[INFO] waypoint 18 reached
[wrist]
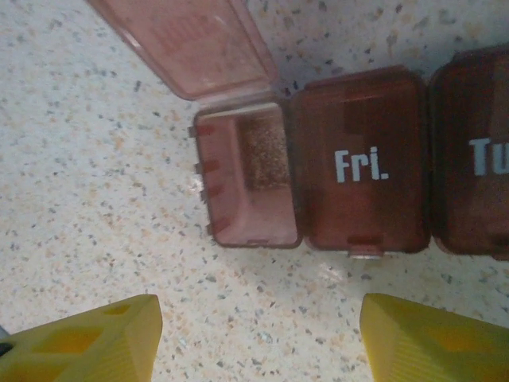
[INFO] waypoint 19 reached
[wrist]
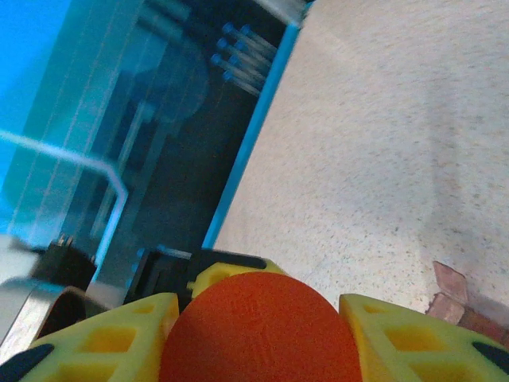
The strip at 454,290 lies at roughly 26.0 cm from the camera.
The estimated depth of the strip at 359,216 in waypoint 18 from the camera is 7.0 cm.
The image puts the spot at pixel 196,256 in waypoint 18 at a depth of 12.1 cm.
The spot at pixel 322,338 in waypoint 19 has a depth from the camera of 7.5 cm.
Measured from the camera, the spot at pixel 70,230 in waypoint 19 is 62.1 cm away.
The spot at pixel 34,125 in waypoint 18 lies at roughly 14.2 cm from the camera.
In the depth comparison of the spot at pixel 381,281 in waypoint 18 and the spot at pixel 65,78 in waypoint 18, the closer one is the spot at pixel 381,281 in waypoint 18.
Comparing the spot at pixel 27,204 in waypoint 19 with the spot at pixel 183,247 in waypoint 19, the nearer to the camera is the spot at pixel 27,204 in waypoint 19.
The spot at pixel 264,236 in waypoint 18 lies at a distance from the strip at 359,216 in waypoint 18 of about 2.7 cm.
